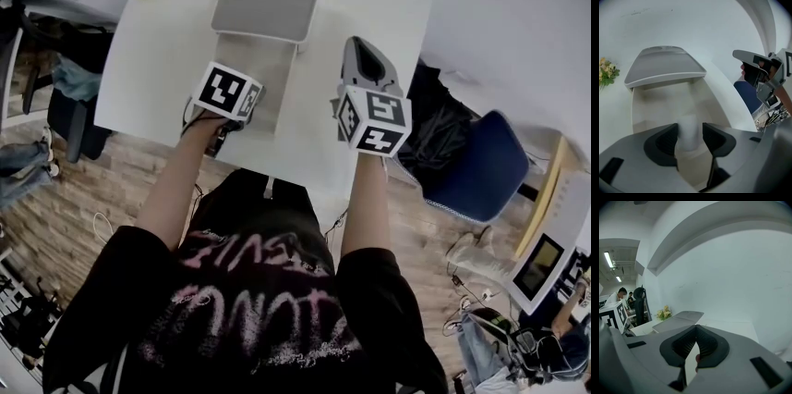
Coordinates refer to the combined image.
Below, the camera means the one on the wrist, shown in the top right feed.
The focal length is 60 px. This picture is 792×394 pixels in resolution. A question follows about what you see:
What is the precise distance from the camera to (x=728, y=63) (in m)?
0.55

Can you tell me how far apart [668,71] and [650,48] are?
0.751ft

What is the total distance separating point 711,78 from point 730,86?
126 mm

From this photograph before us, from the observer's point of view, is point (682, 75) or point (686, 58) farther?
point (686, 58)

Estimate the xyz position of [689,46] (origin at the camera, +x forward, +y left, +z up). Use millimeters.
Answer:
(295, 28, 325)

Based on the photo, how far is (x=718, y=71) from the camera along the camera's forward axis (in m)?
0.37

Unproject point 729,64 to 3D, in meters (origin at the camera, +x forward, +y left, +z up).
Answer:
(0.554, -0.392, 0.358)

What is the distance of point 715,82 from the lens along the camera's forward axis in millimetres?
280

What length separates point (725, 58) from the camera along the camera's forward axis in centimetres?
47.7

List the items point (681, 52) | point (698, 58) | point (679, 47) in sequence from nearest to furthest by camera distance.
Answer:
point (681, 52) < point (679, 47) < point (698, 58)

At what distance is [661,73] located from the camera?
3.77 inches

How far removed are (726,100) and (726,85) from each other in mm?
115

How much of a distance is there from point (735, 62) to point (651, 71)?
81.1cm

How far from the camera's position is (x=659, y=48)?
172mm

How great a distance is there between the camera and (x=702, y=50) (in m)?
0.35

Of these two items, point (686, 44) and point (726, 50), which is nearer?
point (686, 44)

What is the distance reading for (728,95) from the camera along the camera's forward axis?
0.837ft
